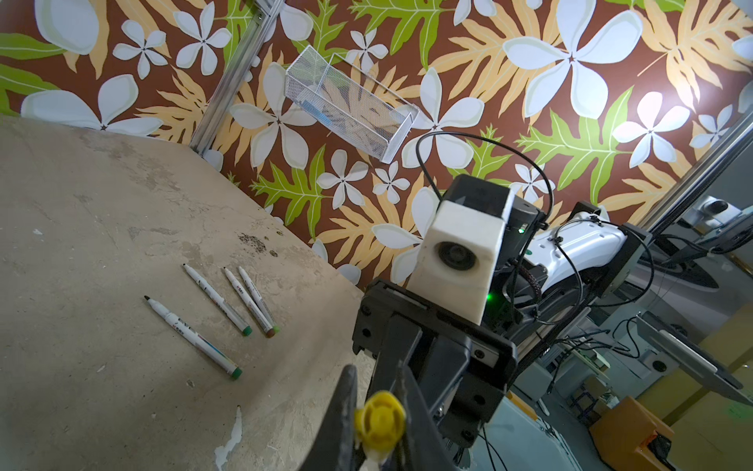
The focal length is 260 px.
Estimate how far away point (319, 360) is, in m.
0.402
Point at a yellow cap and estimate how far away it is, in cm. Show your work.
Pixel: (380, 419)
Endpoints: (361, 442), (402, 406)
Size in pixels = sqrt((402 - 361)**2 + (442 - 406)**2) = 55 px
Real size ~ 1.3 cm
Distance = focal length * real size / size in pixels = 260 * 1.3 / 55 = 6.1 cm
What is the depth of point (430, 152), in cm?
66.1
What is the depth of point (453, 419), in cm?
16.8
